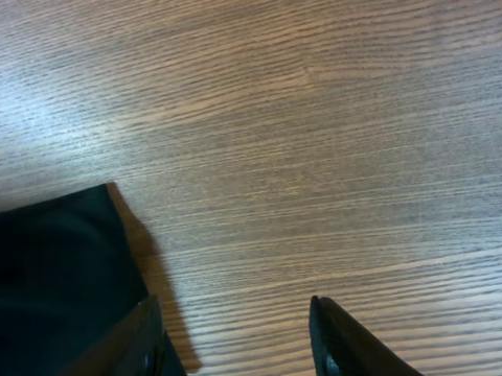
How much space is there between your fingertips and the black fabric at column 27, row 281?
22 centimeters
